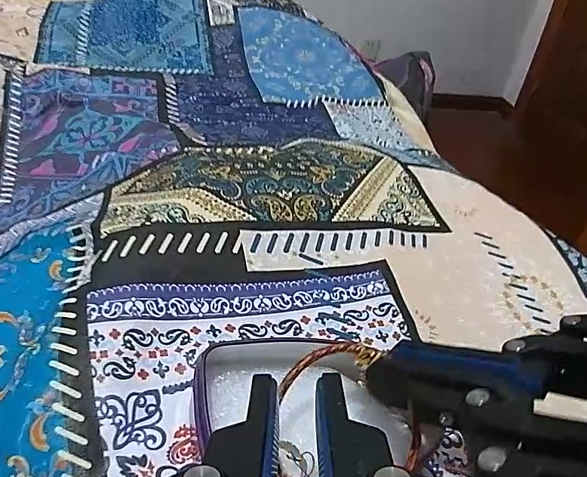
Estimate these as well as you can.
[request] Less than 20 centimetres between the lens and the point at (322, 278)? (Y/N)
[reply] N
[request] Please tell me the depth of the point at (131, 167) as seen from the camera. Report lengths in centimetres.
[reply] 35.5
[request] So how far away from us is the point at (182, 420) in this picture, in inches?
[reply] 7.2
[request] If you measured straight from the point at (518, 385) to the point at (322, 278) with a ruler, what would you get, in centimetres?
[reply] 14.8
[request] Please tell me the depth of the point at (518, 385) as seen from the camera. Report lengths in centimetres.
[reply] 12.3
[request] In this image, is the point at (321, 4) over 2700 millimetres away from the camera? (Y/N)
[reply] N
